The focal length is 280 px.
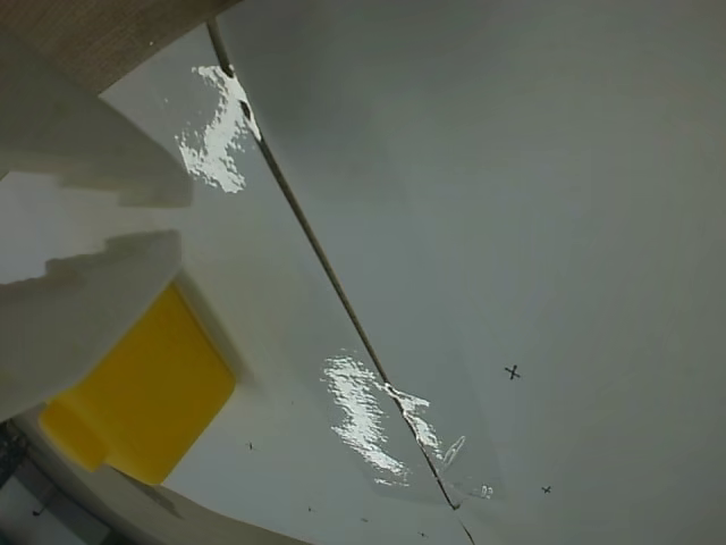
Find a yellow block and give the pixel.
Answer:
[142, 404]

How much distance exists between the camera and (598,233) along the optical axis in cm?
9.6
